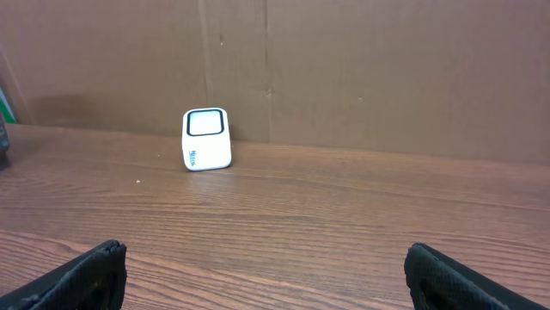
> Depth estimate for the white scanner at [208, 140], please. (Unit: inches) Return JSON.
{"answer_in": 20.6}
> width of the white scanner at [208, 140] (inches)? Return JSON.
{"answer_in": 3.6}
